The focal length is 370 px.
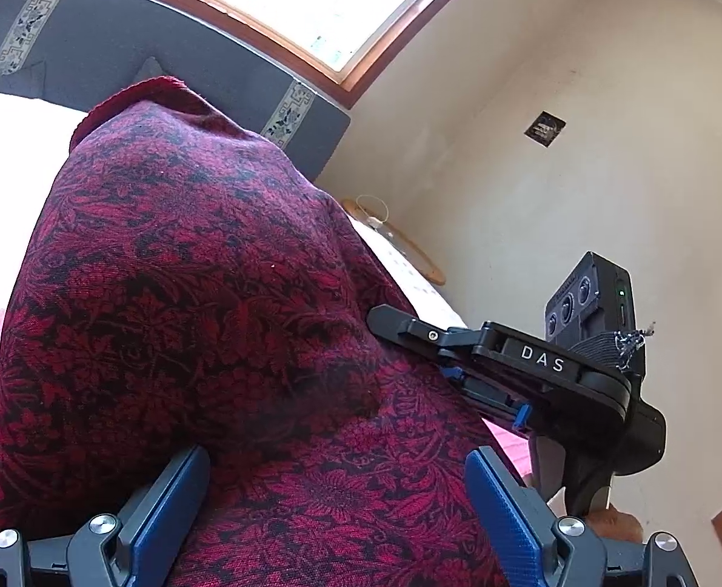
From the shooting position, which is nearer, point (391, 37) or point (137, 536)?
point (137, 536)

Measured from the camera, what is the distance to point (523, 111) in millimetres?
1721

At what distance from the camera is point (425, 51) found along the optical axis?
150.9cm

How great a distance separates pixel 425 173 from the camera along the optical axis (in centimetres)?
200.4

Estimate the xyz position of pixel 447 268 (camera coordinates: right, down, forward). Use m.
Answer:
(0.441, -0.131, 1.874)

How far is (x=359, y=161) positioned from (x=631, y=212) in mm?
1297

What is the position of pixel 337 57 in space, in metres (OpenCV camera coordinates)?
(-0.084, -1.109, 1.497)

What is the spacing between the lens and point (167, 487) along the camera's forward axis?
0.079m

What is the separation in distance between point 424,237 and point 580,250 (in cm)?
83.6

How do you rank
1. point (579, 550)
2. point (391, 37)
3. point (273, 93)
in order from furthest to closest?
point (391, 37) > point (273, 93) > point (579, 550)

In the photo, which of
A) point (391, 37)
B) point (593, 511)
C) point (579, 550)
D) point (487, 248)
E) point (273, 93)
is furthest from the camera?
point (487, 248)

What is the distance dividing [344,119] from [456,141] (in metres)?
0.847

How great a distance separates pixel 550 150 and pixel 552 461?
1862 mm

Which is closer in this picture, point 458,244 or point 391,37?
point 391,37

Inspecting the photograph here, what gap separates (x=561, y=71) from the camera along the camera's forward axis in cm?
159.0

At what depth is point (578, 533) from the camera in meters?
0.062

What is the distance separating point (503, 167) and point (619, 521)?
1887mm

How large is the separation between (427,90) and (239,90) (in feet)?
3.299

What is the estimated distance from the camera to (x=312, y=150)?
1352mm

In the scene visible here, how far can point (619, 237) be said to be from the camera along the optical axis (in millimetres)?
1351

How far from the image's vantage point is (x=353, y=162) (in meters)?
1.734

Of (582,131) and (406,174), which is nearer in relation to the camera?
(582,131)

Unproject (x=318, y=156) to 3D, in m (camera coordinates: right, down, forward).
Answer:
(-0.156, -0.535, 1.382)
